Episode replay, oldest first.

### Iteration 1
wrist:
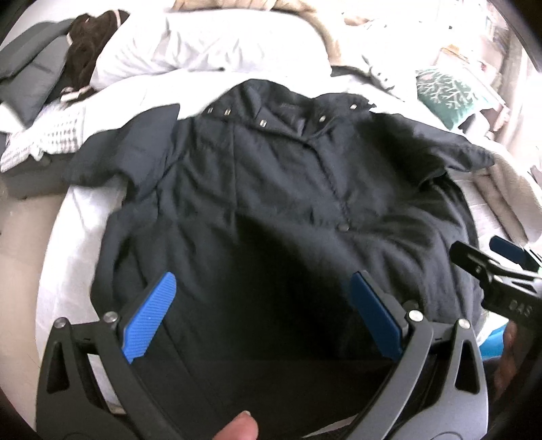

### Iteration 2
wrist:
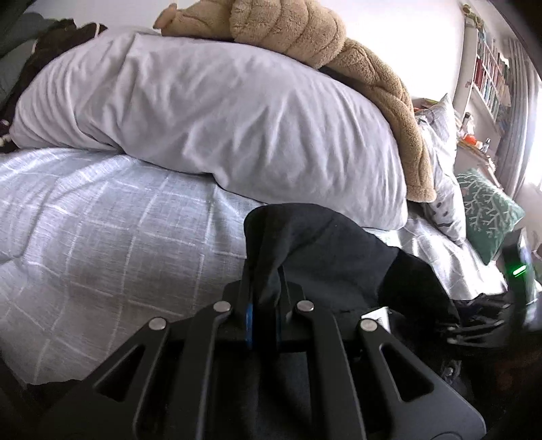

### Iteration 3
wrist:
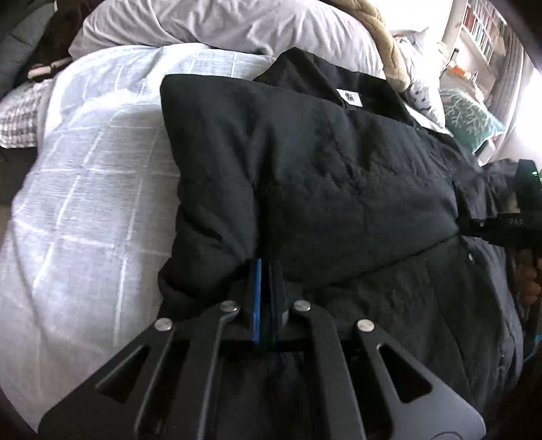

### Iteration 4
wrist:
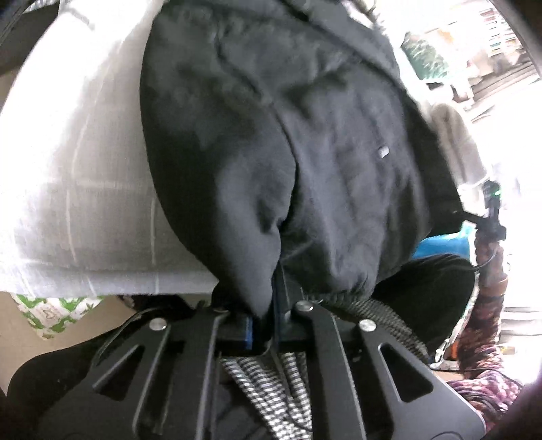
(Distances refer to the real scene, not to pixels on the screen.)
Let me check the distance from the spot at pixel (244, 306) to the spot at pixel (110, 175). roughly 0.134 m
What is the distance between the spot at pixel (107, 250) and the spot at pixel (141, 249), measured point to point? roughly 0.028 m
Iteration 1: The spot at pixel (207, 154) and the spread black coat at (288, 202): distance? roughly 0.150 m
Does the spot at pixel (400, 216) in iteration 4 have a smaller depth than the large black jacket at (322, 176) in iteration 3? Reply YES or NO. NO
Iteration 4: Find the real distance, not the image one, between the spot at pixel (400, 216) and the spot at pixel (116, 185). roughly 0.333 m
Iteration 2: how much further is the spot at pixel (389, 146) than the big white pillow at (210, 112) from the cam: roughly 0.056 m
